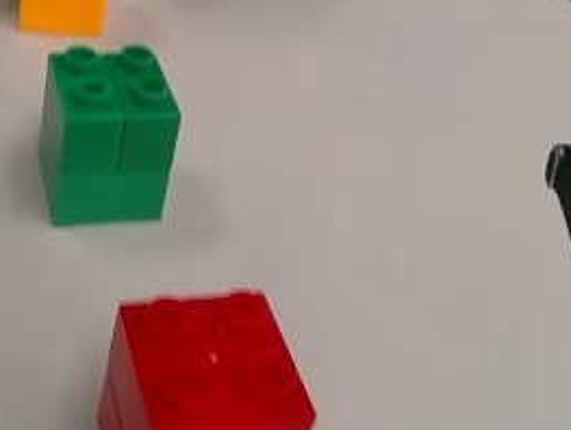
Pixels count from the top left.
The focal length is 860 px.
Find the distance between the surface at 24,376 and the surface at 383,326. -> It's about 0.091m.
Find the real distance, not the image one, between the surface at 72,279 and the surface at 120,337. -> Roughly 0.056m in a straight line.
Not the pixel distance, the real one: how far is the surface at 211,14 from the surface at 176,166? -> Looks like 0.098m.
I'm trying to tell which is farther from the camera, the surface at 72,279 or the surface at 124,31. -> Farther: the surface at 124,31
Please tell me the depth of the surface at 176,166 as seen from the camera. -> The camera is 0.258m from the surface at 176,166.
Would the surface at 211,14 be more than 0.19m from the camera in this shot? -> yes
